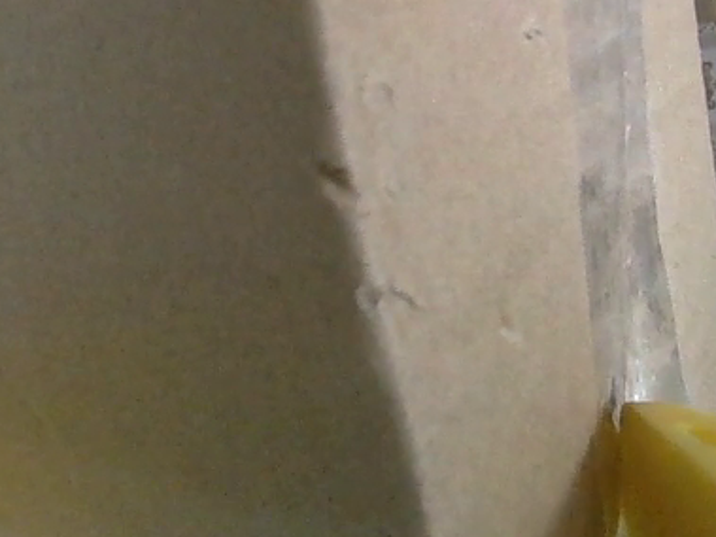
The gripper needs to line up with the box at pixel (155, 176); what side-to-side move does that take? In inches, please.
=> 0.4 inches to the left.
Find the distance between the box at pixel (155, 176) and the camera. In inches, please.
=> 2.5 inches.
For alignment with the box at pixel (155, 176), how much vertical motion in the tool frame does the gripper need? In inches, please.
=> 1.8 inches up.
